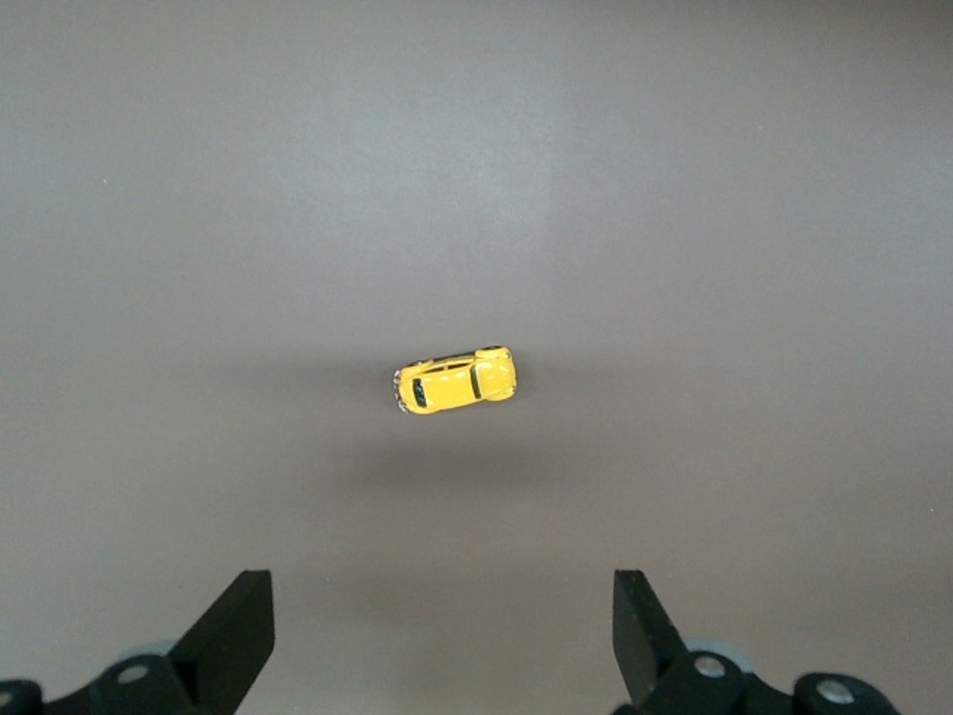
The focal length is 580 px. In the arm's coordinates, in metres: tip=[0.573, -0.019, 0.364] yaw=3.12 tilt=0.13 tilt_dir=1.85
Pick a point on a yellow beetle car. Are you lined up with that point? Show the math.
Yellow beetle car: pixel (454, 380)
Where the gripper would land: (453, 345)
Offset right in the image ≈ 0.000 m
Offset up in the image ≈ -0.023 m
Image right, in the arm's axes = (cos(yaw), sin(yaw)) = (cos(3.12), sin(3.12)) = (-1.000, 0.022)
Image up, in the arm's axes = (-sin(yaw), cos(yaw)) = (-0.022, -1.000)
Move = offset right · image right + offset up · image up = 0.000 · (-1.000, 0.022) + (-0.023) · (-0.022, -1.000) = (0.001, 0.023) m
New position = tip + move = (0.573, -0.019) + (0.001, 0.023) = (0.574, 0.004) m
Distance to move = √(0.001² + 0.023²) = 0.023 m
Lined up (within 0.02 m)? 0.023 ≥ 0.02, so no
